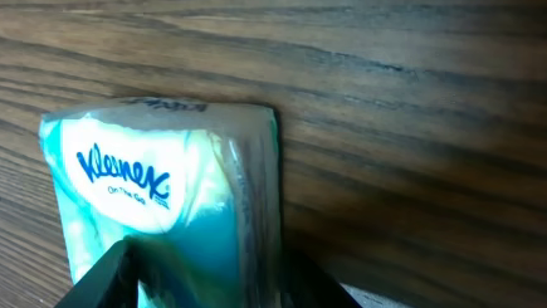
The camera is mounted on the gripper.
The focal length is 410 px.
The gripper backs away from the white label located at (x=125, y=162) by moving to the right.
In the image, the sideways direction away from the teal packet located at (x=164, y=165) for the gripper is right.
